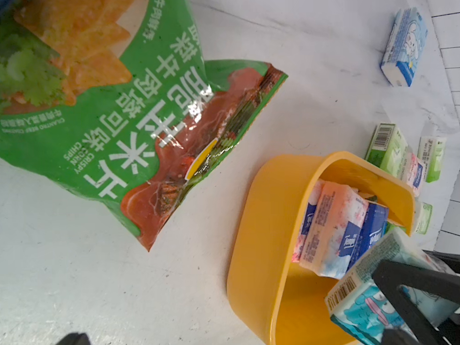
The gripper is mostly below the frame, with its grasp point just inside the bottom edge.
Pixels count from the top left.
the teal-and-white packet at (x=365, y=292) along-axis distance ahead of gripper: 7.3 centimetres
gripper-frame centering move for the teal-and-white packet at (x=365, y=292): Right 8.4 centimetres / down 5.8 centimetres
